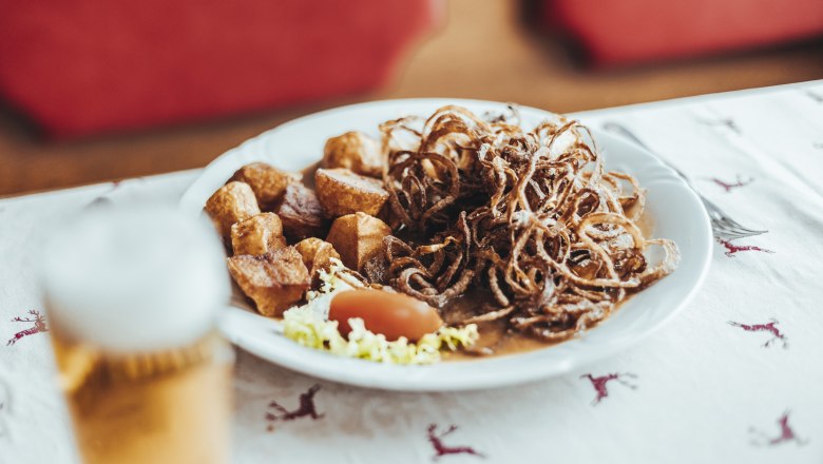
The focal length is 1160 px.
Prompt: the fried potato cube seen at (x=271, y=278), width
(Unit: centimetres)
Response: The fried potato cube seen at (x=271, y=278) is roughly 4.1 centimetres across.

Prompt: Length of the tomato slice seen at (x=384, y=313)? (Unit: centimetres)
Response: The length of the tomato slice seen at (x=384, y=313) is about 5.5 centimetres.

Prompt: between the fried potato cube seen at (x=271, y=278) and the silver fork seen at (x=714, y=212) which is further from camera
Response: Depth comparison of the fried potato cube seen at (x=271, y=278) and the silver fork seen at (x=714, y=212): the farther is the silver fork.

Prompt: How much distance lies between the tomato slice seen at (x=384, y=313) and the silver fork seen at (x=714, y=212), point to point? (Unit: centimetres)
Response: The segment joining the tomato slice seen at (x=384, y=313) and the silver fork seen at (x=714, y=212) has a length of 23.5 centimetres.

Prompt: What distance separates the tomato slice seen at (x=384, y=313) from the camera? (Unit: centimetres)
Response: The tomato slice seen at (x=384, y=313) sits 56.0 centimetres from the camera.

